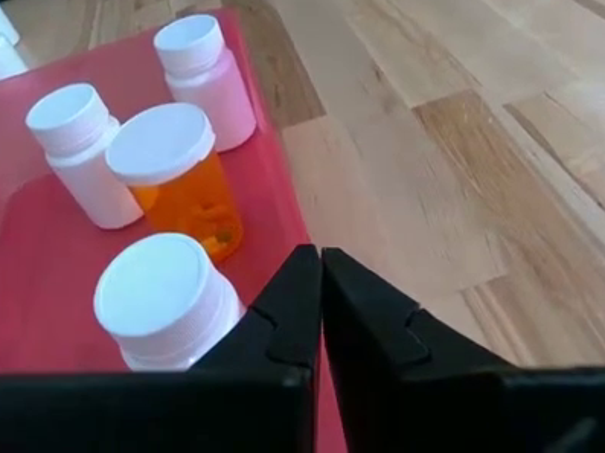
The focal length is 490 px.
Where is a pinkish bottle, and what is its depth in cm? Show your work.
Location: (203, 78)
Endpoints: (177, 20), (235, 145)
Size in the image = √((235 − 177)² + (145 − 20)²) = 138 px
Real size ≈ 7.7 cm
Distance = focal length × real size ÷ size in the image = 490 × 7.7 ÷ 138 = 27.3 cm
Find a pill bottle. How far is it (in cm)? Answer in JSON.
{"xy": [163, 157], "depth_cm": 19.6}
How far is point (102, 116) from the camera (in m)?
0.240
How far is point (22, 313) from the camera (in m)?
0.245
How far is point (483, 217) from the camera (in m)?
0.219
